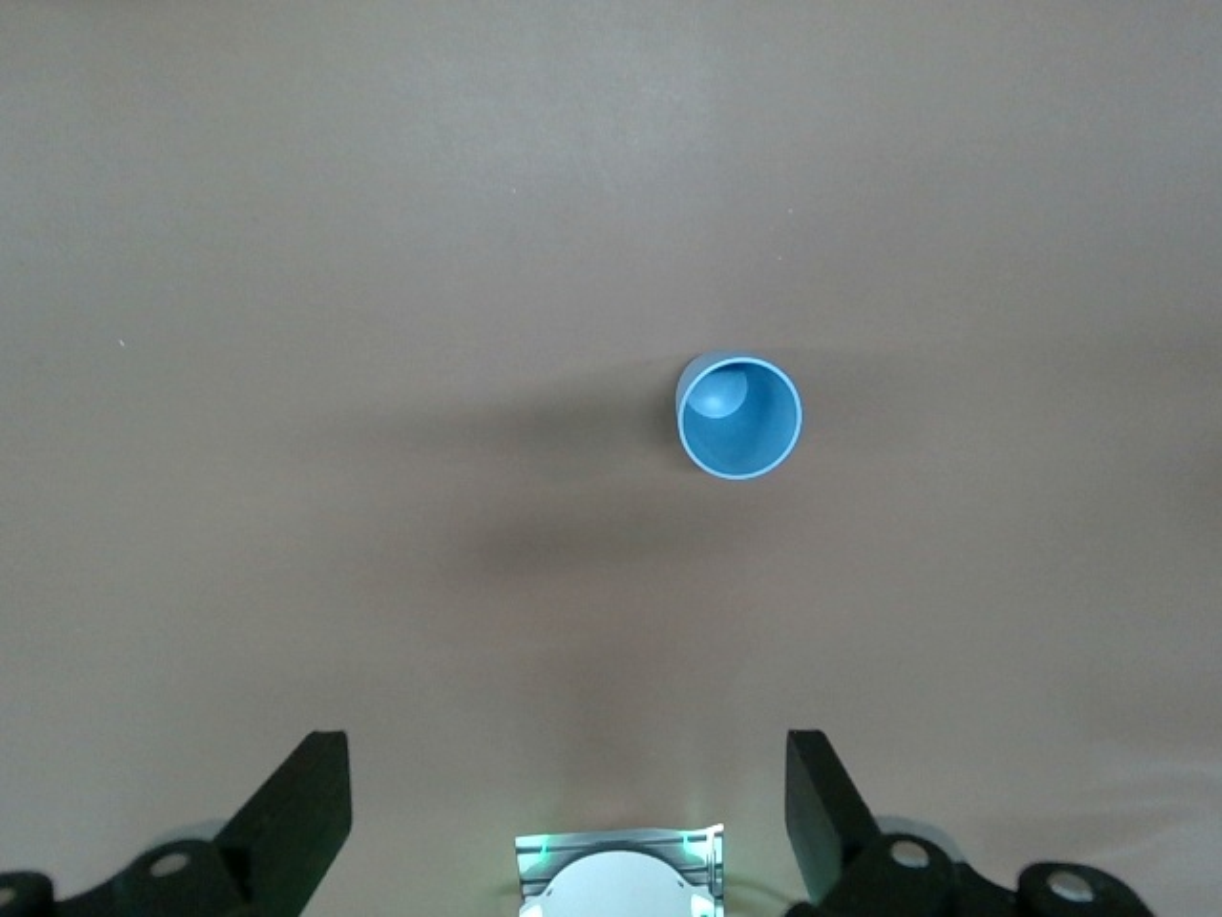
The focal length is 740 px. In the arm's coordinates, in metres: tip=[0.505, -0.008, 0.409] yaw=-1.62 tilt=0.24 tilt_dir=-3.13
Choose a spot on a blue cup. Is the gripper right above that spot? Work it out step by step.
Blue cup: pixel (743, 419)
Spot straight below the gripper: (593, 370)
Offset right in the image ≈ 0.110 m
Offset up in the image ≈ -0.033 m
Image right, in the arm's axes = (cos(yaw), sin(yaw)) = (cos(-1.62), sin(-1.62)) = (-0.049, -0.999)
Image up, in the arm's axes = (-sin(yaw), cos(yaw)) = (0.999, -0.049)
Move = offset right × image right + offset up × image up = 0.110 × (-0.049, -0.999) + (-0.033) × (0.999, -0.049) = (-0.038, -0.108) m
Target = tip + move = (0.505, -0.008) + (-0.038, -0.108) = (0.467, -0.116) m
Distance to move = √((-0.038)² + (-0.108)²) = 0.114 m
Lined up (within 0.02 m)? 0.114 ≥ 0.02, so no
